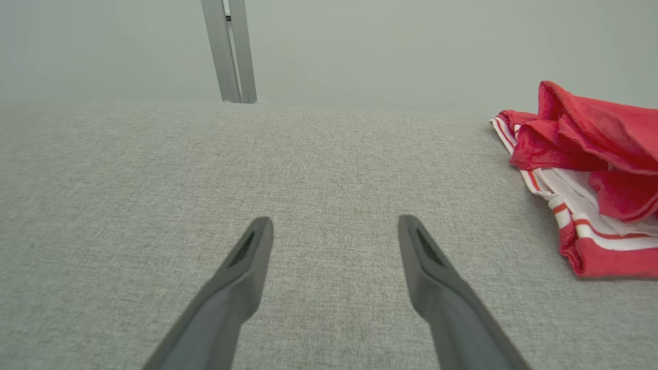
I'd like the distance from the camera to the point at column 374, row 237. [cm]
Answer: 18.1
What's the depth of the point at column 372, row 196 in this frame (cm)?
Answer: 21.2
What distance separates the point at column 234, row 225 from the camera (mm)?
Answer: 185
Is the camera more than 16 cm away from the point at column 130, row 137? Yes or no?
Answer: Yes
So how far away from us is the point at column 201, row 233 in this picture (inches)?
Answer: 7.1
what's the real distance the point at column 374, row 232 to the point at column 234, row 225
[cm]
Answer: 8.4
